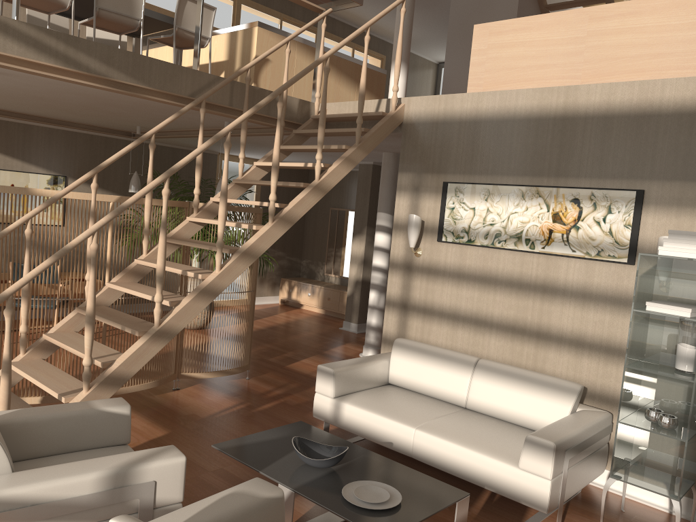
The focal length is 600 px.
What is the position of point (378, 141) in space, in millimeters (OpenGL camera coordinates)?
(249, 983, -4968)

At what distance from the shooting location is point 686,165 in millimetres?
3736

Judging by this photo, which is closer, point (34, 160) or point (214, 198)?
point (214, 198)

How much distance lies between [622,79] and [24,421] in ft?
13.7

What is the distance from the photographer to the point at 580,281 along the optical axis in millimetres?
4172

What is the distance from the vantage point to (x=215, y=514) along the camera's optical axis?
2.12 meters

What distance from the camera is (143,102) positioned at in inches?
212

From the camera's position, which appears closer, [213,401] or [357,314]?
[213,401]

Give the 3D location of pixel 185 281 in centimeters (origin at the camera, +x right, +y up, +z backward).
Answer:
(-140, -17, -519)

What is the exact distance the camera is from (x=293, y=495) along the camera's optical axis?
2956 millimetres

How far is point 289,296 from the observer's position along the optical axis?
10200 mm

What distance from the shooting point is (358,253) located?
8506mm

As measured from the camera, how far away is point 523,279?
14.6 ft

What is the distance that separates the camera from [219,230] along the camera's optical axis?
3.93m

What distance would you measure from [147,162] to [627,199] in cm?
646

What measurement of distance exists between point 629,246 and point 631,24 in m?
1.54

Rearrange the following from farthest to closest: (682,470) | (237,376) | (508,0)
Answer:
(508,0) > (237,376) > (682,470)

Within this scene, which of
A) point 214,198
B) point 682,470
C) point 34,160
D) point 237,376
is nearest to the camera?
point 682,470

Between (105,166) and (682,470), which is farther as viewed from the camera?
(105,166)

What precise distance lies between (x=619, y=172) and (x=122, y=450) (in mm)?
3449

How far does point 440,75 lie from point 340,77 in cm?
624

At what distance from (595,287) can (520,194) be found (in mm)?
863

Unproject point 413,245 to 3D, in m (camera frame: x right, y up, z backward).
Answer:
(0.54, 0.13, -4.97)
